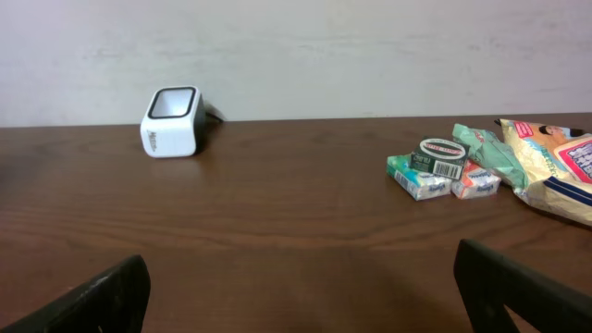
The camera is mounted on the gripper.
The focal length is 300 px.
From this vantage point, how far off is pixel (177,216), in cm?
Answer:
Roughly 37.7 centimetres
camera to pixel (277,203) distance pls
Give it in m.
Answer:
Roughly 0.391 metres
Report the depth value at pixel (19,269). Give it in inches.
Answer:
Roughly 12.4 inches
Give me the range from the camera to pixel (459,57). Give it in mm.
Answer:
Roughly 544 millimetres
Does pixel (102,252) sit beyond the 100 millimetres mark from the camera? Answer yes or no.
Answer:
Yes
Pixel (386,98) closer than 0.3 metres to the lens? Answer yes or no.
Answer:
No
